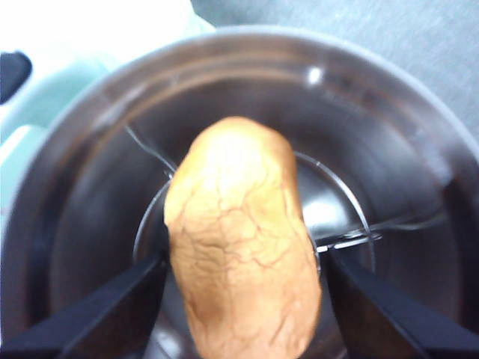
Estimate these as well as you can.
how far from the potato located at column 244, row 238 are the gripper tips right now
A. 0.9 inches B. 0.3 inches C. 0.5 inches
A
